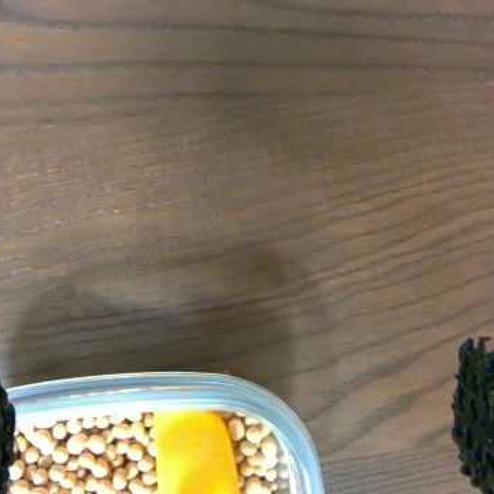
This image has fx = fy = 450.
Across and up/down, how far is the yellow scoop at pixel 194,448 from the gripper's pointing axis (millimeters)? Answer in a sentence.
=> The sideways and vertical offset from the gripper's axis to the yellow scoop at pixel 194,448 is 10mm to the left and 68mm down.
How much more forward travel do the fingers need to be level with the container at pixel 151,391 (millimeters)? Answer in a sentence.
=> The along-axis distance from the fingertips to the container at pixel 151,391 works out to 51mm.
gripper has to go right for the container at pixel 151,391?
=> Nope.
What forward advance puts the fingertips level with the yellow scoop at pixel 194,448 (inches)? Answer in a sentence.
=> To be level with the yellow scoop at pixel 194,448, the gripper must still advance 1.9in.
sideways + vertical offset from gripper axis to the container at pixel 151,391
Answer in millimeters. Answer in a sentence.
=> To center the container at pixel 151,391 on the tool axis, the gripper moves 25mm to the left and 43mm down.
